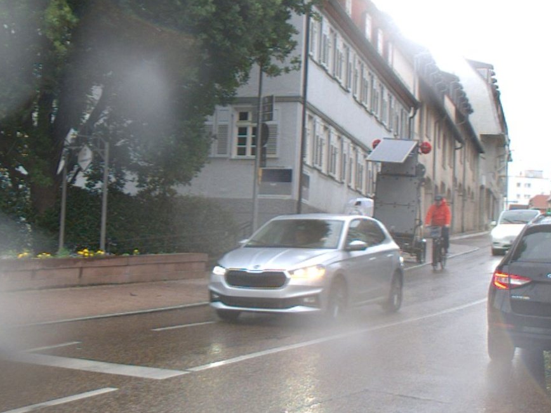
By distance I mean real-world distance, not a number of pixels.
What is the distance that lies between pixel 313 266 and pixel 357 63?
2279cm

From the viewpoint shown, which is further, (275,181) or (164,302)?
(275,181)

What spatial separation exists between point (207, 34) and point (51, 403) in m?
13.3

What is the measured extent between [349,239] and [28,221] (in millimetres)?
9429

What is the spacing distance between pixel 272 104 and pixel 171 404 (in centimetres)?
1886

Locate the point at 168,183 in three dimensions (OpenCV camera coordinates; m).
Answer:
(-2.50, -0.53, 23.92)

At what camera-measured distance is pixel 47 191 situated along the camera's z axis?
22.7 m

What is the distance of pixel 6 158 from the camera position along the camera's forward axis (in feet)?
74.2

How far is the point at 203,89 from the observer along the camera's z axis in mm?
23506

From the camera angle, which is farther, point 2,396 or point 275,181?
point 275,181

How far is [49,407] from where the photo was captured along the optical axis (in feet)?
24.7

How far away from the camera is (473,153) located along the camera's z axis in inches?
3216

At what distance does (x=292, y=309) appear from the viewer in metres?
13.8

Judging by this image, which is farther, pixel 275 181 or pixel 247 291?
pixel 275 181

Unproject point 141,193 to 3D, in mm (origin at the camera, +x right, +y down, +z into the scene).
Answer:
(-3260, -311, 24850)

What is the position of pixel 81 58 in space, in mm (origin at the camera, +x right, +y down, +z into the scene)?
(-3847, -2820, 20069)

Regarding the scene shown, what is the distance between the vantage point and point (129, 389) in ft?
27.0

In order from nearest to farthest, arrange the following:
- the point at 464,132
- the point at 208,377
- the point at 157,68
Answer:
1. the point at 208,377
2. the point at 157,68
3. the point at 464,132

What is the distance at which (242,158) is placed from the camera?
29.1 meters

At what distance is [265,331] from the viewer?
13509 mm

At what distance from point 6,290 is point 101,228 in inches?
291

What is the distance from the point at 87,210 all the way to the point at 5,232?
206 centimetres

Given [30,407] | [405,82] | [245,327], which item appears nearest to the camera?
[30,407]
